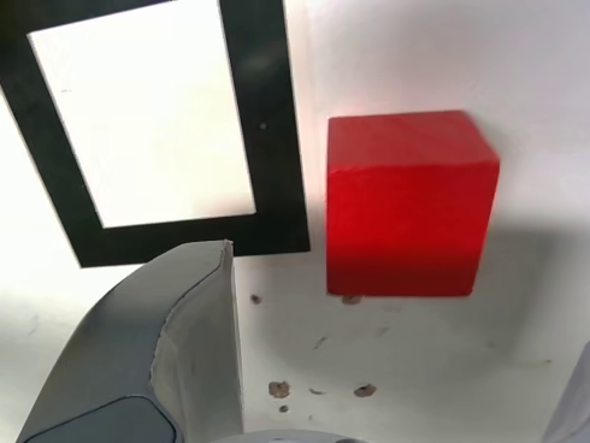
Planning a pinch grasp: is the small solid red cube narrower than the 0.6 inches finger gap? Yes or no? no
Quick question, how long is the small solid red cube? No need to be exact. 2 inches
